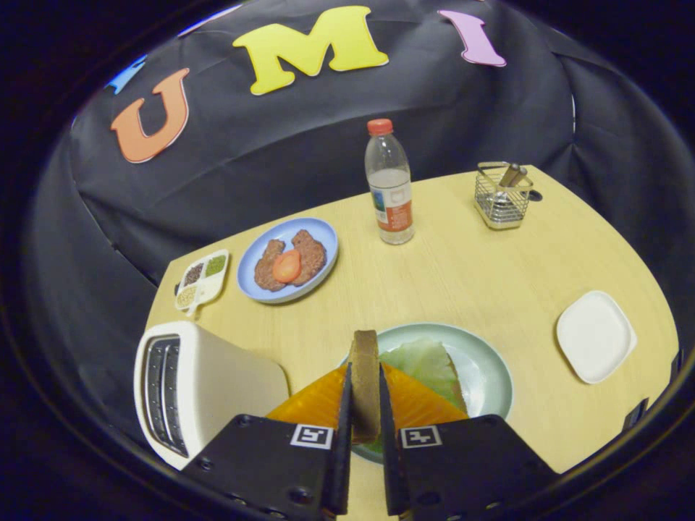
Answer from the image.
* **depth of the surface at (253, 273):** 414 millimeters
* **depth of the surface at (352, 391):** 103 millimeters
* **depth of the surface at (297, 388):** 250 millimeters
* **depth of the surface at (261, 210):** 635 millimeters
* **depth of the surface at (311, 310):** 344 millimeters
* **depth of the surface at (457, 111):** 465 millimeters
